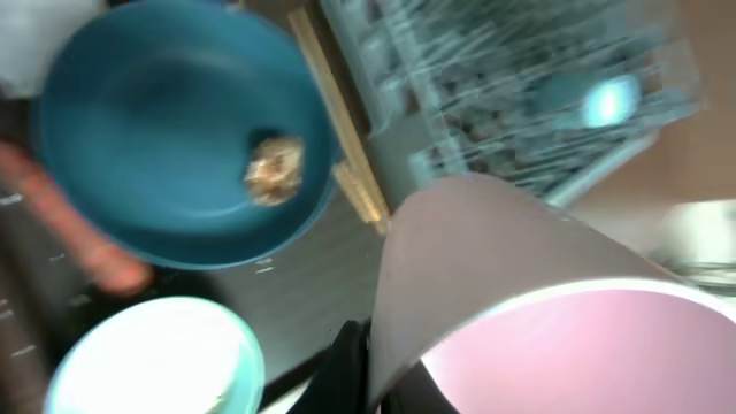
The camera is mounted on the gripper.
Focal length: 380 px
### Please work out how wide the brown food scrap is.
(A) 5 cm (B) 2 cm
(A)

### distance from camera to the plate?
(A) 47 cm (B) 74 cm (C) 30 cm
(C)

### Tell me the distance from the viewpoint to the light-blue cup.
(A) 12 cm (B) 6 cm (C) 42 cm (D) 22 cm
(C)

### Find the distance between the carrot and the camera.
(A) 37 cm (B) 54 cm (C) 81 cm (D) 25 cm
(D)

